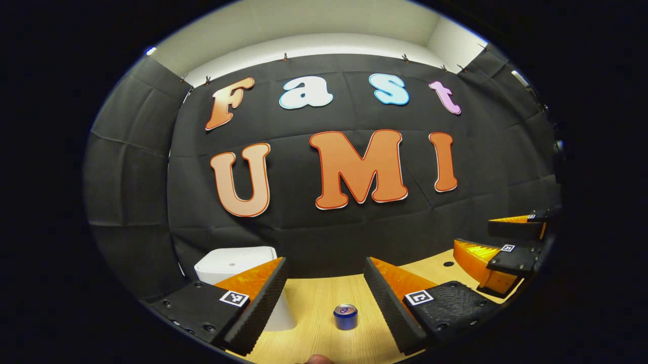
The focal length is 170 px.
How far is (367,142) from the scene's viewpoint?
0.613 meters

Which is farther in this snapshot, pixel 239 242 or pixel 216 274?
pixel 239 242

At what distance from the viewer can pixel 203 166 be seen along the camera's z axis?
636 millimetres

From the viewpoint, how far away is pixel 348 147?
0.607m

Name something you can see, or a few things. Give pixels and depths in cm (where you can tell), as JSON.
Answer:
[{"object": "worktop", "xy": [324, 304], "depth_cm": 42.2}, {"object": "pop can", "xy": [346, 317]}, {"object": "white garbage bin", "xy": [238, 263]}]

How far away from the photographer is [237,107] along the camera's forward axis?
0.656 meters

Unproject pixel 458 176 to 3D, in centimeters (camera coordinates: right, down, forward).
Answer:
(62.5, -4.0, 55.8)

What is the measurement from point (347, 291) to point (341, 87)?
39.13 inches

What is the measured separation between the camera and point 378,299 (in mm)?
86

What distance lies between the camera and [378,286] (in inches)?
3.76

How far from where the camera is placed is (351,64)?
62.7cm

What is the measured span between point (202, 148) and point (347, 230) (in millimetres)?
827

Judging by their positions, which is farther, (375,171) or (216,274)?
(375,171)

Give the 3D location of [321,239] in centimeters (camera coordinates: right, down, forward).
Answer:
(-0.7, 25.2, 60.9)

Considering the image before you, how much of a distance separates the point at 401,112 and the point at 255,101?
690mm

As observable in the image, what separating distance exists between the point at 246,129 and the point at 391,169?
2.149 feet

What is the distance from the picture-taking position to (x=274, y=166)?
611mm
